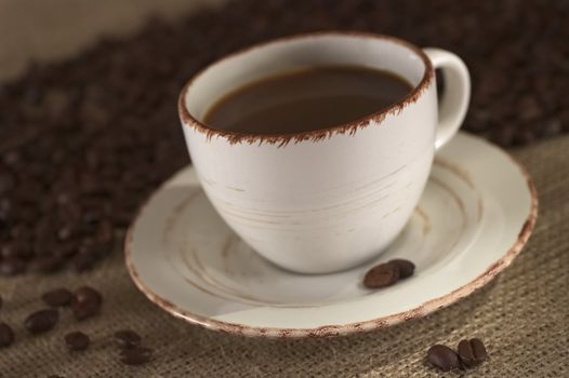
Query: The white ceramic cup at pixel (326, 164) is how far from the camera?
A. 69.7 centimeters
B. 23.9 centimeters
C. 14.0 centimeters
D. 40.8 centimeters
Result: D. 40.8 centimeters
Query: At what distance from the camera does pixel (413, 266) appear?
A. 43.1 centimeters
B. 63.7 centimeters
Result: A. 43.1 centimeters
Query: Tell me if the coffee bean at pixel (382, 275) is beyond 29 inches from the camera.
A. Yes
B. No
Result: B. No
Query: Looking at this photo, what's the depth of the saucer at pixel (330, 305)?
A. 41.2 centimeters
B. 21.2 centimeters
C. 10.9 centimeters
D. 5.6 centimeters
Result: A. 41.2 centimeters
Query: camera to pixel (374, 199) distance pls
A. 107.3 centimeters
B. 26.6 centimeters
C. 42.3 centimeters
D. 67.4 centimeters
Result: C. 42.3 centimeters
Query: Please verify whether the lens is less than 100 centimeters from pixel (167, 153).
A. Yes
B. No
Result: A. Yes
